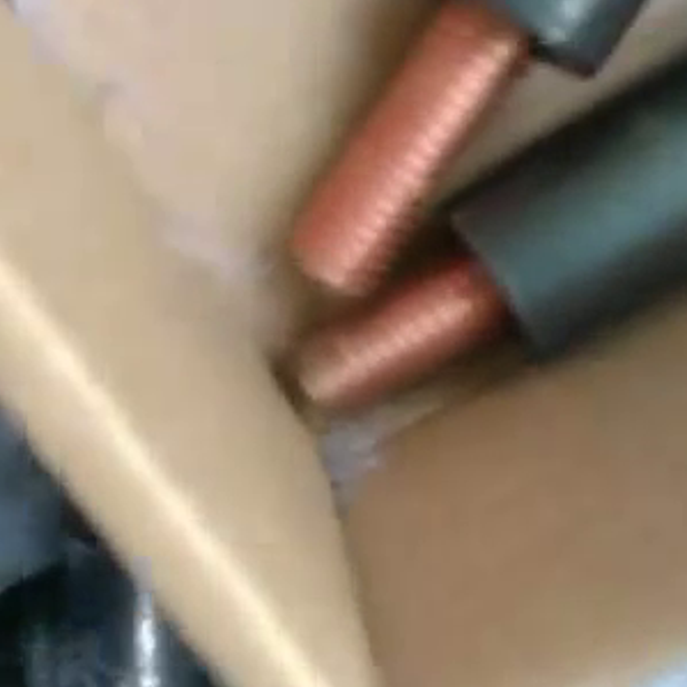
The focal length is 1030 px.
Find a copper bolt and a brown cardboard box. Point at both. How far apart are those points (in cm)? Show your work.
Copper bolt: pixel (366, 207), depth ~ 8.5 cm
Brown cardboard box: pixel (102, 63), depth ~ 8.8 cm
Difference in the image plane ~ 2.5 cm
Depth difference = 8.8 - 8.5 = 0.3 cm
Distance = sqrt(difference in the image plane**2 + depth difference**2) = sqrt(2.5**2 + 0.3**2) = 2.5 cm
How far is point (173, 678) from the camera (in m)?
0.102
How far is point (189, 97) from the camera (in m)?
0.089
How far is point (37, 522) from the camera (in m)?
0.107
